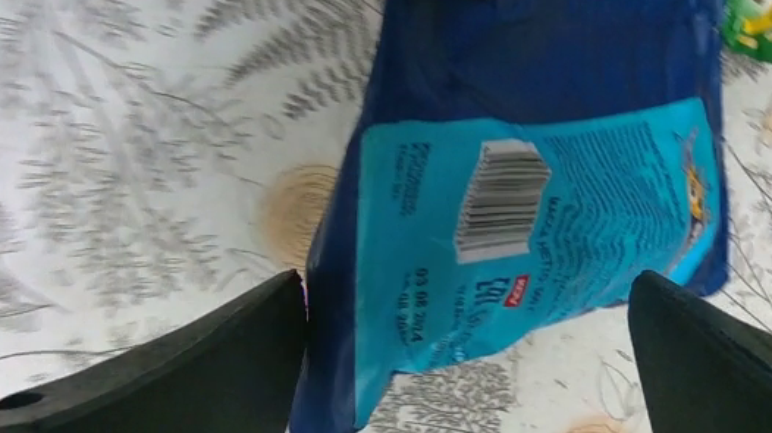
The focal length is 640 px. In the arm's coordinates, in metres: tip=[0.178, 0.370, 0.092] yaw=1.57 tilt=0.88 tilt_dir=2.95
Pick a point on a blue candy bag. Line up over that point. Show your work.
Blue candy bag: pixel (530, 187)
Going straight down, the gripper lands at: (466, 286)
Error right in the picture ≈ 0.013 m
Error up in the picture ≈ 0.023 m
Picture right, in the arm's axes = (cos(yaw), sin(yaw)) = (cos(1.57), sin(1.57)) = (0.001, 1.000)
Picture up, in the arm's axes = (-sin(yaw), cos(yaw)) = (-1.000, 0.001)
Move = error right × picture right + error up × picture up = 0.013 × (0.001, 1.000) + 0.023 × (-1.000, 0.001) = (-0.023, 0.013) m
Target = tip + move = (0.178, 0.370) + (-0.023, 0.013) = (0.155, 0.383) m
Length of the move = √((-0.023)² + 0.013²) = 0.026 m
Lined up to begin with (within 0.02 m)? 0.026 ≥ 0.02, so no
